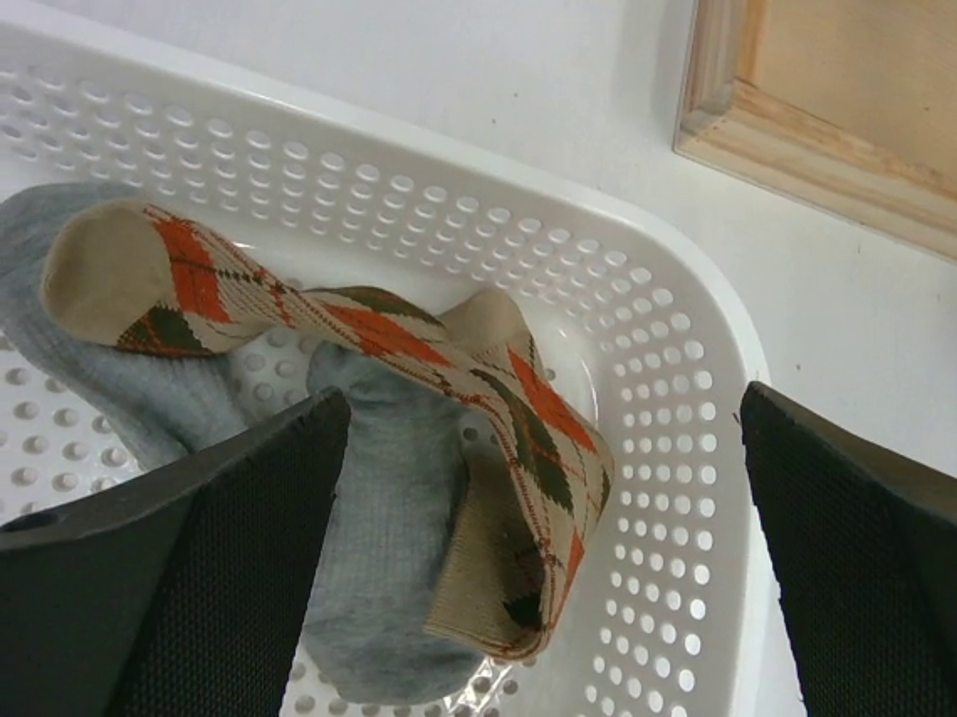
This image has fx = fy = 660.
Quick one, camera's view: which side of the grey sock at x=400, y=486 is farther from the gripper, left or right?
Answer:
left
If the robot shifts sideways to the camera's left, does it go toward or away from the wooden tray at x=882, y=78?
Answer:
away from
